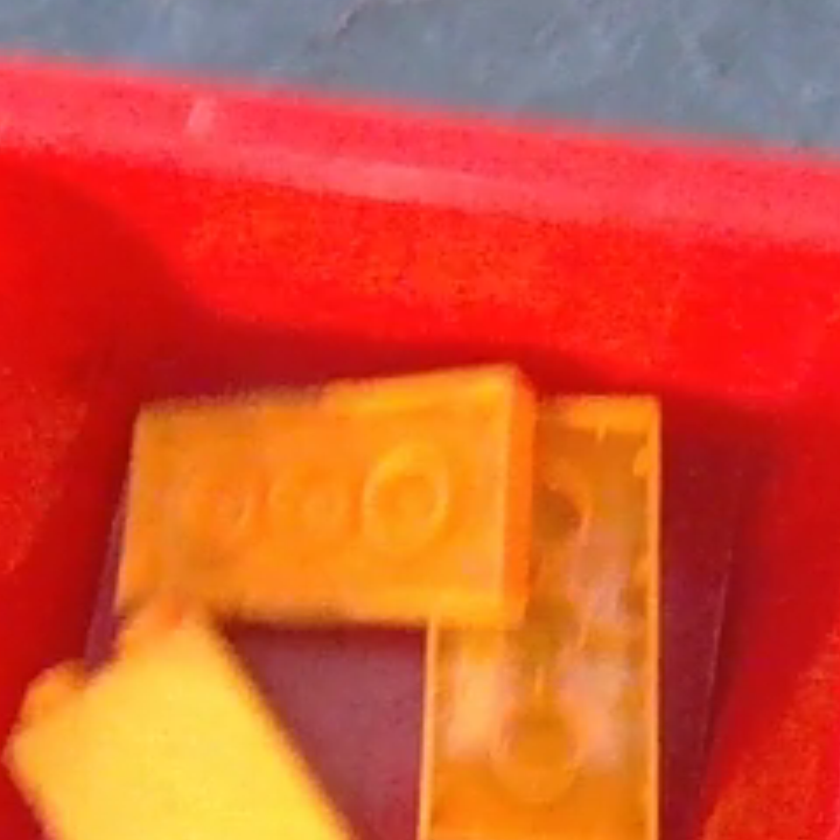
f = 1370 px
Suppose the camera were aimed squarely at the orange lego at (x=344, y=502). Which way, left or right, should it pan to center the yellow hollow-bottomed plastic brick at (x=180, y=806)?
Left

Seen from the camera, does reaching the yellow hollow-bottomed plastic brick at (x=180, y=806) from its left put the hand between the orange lego at (x=344, y=502) and the yellow hollow-bottomed plastic brick at (x=180, y=806)?
No

